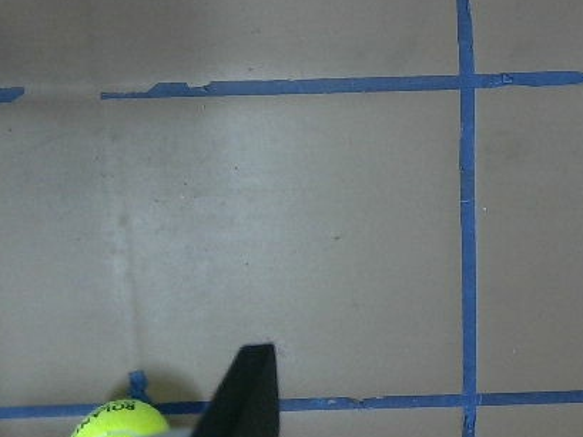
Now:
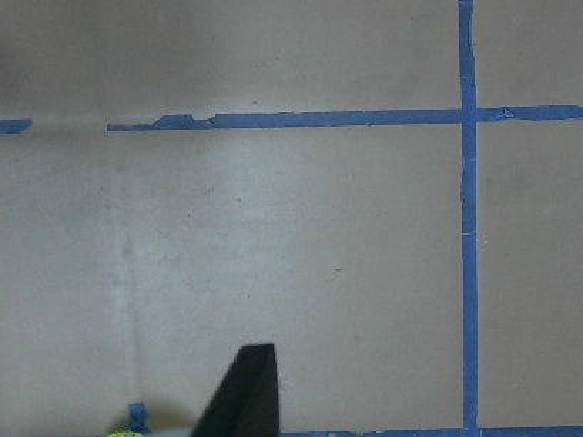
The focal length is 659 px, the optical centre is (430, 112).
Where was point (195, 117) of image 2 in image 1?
[191, 84]
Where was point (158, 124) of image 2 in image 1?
[153, 92]
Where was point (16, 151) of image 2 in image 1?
[10, 120]
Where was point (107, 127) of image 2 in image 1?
[101, 95]
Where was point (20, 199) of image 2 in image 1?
[15, 169]
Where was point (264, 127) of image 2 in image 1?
[260, 94]
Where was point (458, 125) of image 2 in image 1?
[456, 92]
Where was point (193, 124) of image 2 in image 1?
[188, 92]
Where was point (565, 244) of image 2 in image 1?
[564, 210]
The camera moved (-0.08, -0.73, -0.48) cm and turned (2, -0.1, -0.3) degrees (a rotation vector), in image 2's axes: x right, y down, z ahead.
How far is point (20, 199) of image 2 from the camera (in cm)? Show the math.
Match in image 1: (15, 169)
Lens distortion: small
Corrected for the turn = (15, 169) rotated by (-2, 0.1, 0.3) degrees = (15, 190)
Parallax in y = 190 - 199 = -9 px, too small to triangulate
Estimated depth: about 46.1 cm
